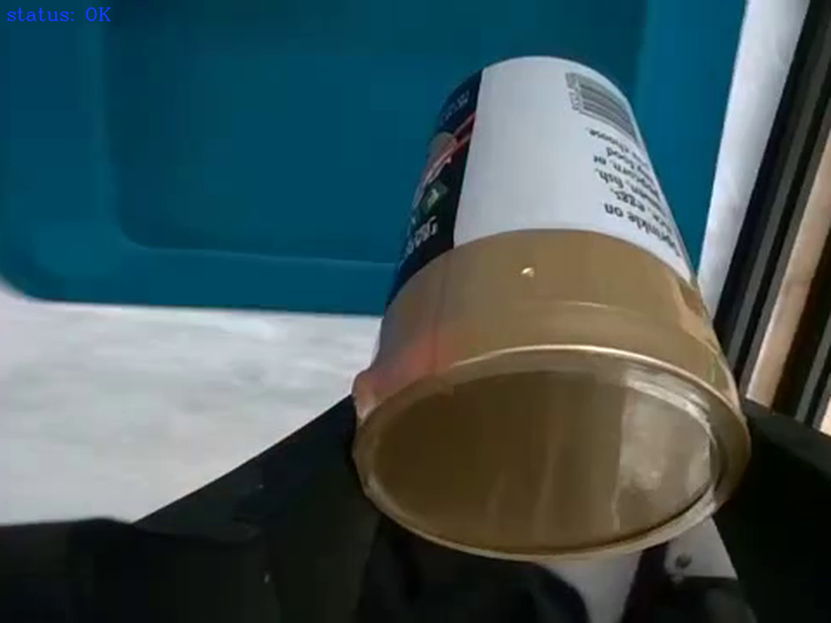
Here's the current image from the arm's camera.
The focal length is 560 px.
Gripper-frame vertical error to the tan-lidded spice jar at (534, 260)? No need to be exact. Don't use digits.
Up: three centimetres
